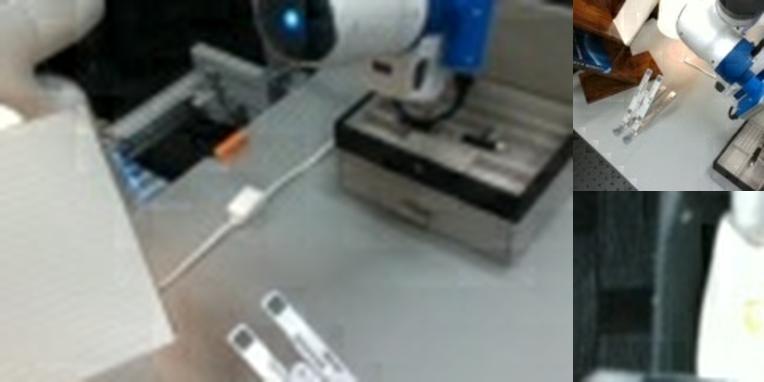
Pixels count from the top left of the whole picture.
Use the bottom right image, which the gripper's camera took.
What is the distance between the camera and the surface at (x=589, y=214)?
a: 44.3 centimeters b: 17.6 centimeters c: 70.1 centimeters d: 27.9 centimeters
d
how far away is the surface at (x=585, y=192) from the camera in this shot
a: 120.4 centimeters b: 73.6 centimeters c: 45.0 centimeters d: 27.5 centimeters
d
The surface at (x=611, y=214) is how far from the camera?
a: 59.3 centimeters b: 124.9 centimeters c: 28.2 centimeters d: 13.4 centimeters
c
Along the viewing direction, how far away is the surface at (x=618, y=303)?
a: 14.1 centimeters b: 30.4 centimeters
b
how far is it the surface at (x=641, y=354) to the surface at (x=578, y=218)
a: 15.3 centimeters b: 47.9 centimeters c: 8.6 centimeters d: 27.1 centimeters
c
What's the distance from my viewpoint to the surface at (x=578, y=218)?
a: 13.8 centimeters b: 56.4 centimeters c: 27.9 centimeters d: 6.8 centimeters
c
How far does the camera sit from the surface at (x=641, y=354)?
a: 20.2 centimeters b: 12.7 centimeters c: 51.0 centimeters d: 32.1 centimeters
d
Tell me how far into the scene the surface at (x=622, y=280) sits, measured from the camera.
a: 19.0 centimeters b: 29.8 centimeters
b
